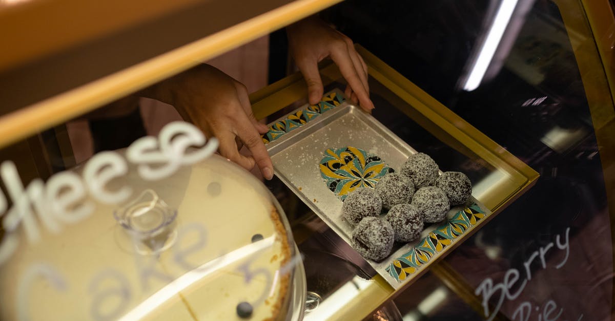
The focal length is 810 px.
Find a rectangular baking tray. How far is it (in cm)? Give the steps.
Location: (328, 205)
Edges: (282, 116), (445, 253)
Apparent size = sqrt((445 - 282)**2 + (253 - 116)**2) = 213 px
Actual size ~ 24.5 cm
Distance from the camera = focal length * actual size / apparent size = 810 * 24.5 / 213 = 93.2 cm
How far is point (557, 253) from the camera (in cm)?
96.3
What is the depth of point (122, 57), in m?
0.68
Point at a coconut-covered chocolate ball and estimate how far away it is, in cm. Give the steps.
Location: (373, 238)
Edges: (367, 217), (379, 260)
Apparent size = sqrt((379 - 367)**2 + (260 - 217)**2) = 45 px
Actual size ~ 4.7 cm
Distance from the camera = focal length * actual size / apparent size = 810 * 4.7 / 45 = 84.6 cm
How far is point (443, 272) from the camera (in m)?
0.90
